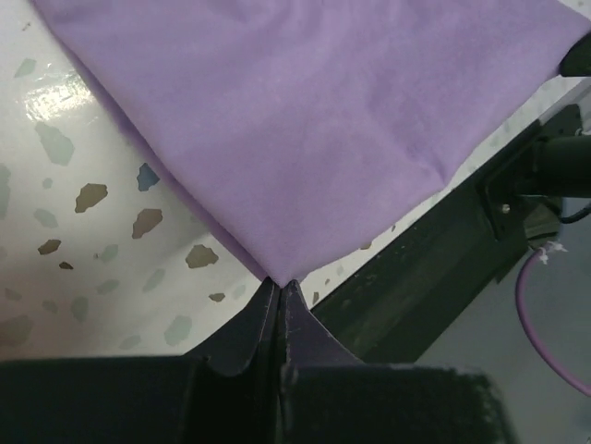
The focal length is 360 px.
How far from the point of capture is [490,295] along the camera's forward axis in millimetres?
378

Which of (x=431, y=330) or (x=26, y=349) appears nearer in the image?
(x=26, y=349)

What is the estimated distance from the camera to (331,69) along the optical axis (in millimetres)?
211

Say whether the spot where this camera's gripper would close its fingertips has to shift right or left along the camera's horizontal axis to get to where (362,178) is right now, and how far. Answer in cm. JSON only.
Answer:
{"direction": "right", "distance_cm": 4.0}

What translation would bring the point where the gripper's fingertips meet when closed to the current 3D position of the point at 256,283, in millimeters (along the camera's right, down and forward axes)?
(-22, 15, 94)

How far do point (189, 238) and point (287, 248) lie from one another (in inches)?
3.44

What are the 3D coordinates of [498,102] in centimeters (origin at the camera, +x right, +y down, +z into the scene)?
(11.1, -6.9, 20.1)

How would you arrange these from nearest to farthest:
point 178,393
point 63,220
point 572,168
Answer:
point 178,393, point 63,220, point 572,168

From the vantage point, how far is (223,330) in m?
0.09

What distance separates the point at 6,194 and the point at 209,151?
9.8 cm

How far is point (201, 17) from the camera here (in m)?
0.19

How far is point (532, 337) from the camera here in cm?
43.1

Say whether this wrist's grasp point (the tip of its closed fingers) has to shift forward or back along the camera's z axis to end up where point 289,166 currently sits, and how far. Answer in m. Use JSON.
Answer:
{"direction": "forward", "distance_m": 0.039}

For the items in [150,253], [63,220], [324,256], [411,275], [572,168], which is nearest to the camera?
[324,256]

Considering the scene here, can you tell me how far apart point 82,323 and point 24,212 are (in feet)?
0.21

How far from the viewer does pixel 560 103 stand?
41.7 cm

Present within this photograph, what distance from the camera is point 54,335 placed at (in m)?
0.18

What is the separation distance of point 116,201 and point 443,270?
27.7 centimetres

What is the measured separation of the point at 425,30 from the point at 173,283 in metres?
0.22

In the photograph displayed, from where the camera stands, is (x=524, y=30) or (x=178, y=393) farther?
(x=524, y=30)

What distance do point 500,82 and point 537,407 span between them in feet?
1.48

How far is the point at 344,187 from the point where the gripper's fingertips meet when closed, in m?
0.06

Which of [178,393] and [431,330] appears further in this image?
[431,330]

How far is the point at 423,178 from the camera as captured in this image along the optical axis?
7.52 inches

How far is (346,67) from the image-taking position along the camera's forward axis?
213 mm

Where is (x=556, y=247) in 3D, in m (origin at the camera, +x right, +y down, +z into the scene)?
(0.313, 0.027, 0.437)

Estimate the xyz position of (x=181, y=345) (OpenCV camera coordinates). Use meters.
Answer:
(-0.074, 0.074, 0.221)
